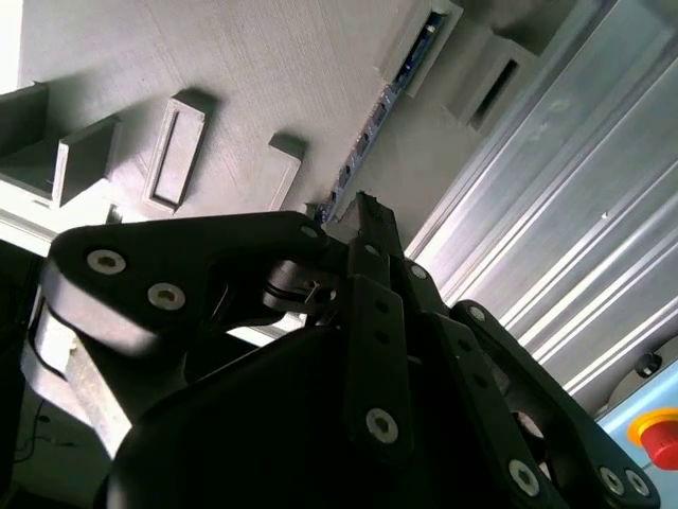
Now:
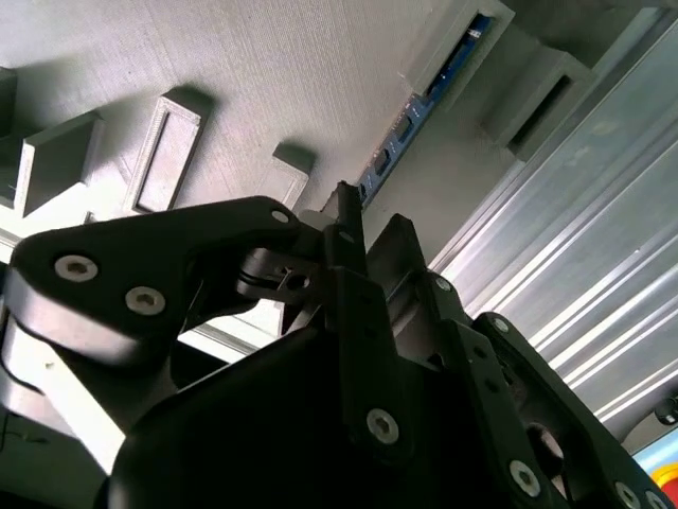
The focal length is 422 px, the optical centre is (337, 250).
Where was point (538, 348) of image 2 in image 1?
[522, 312]
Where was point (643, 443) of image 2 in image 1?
[624, 396]
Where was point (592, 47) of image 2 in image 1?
[538, 33]
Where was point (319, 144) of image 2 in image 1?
[309, 133]
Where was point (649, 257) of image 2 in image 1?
[617, 219]
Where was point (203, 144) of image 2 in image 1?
[208, 138]
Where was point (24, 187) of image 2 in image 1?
[60, 181]
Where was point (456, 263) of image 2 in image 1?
[438, 237]
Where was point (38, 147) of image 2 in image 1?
[71, 146]
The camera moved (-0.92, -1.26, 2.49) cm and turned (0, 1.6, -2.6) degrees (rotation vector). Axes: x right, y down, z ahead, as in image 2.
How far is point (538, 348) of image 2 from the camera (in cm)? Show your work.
Match in image 1: (522, 312)
Lens distortion: small
Without the rotation = (522, 312) rotated by (0, -1.6, 2.6) degrees = (505, 319)
Shift in x = 505 - 538 = -33 px
Pixels from centre = 505 - 337 = 168 px
Depth = (focal length * move right - pixels from centre * move ahead) / shift = (422 * (-0.92) - 168 * 2.49) / (-33) = (-388.24 - 418.32) / (-33) = -806.56 / (-33) = 24.4 cm
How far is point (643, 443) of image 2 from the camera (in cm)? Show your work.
Match in image 1: (624, 396)
Lens distortion: small
Without the rotation = (624, 396) rotated by (0, -1.6, 2.6) degrees = (600, 406)
Shift in x = 600 - 643 = -43 px
Pixels from centre = 600 - 337 = 263 px
Depth = (focal length * move right - pixels from centre * move ahead) / shift = (422 * (-0.92) - 263 * 2.49) / (-43) = (-388.24 - 654.87) / (-43) = -1043.11 / (-43) = 24.3 cm
